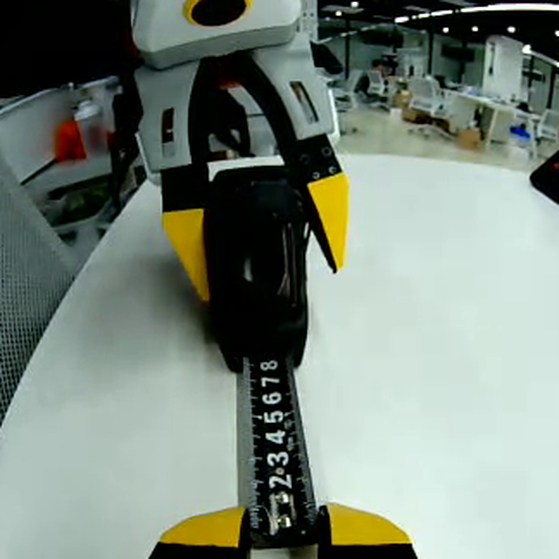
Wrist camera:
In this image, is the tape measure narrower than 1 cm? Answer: No.
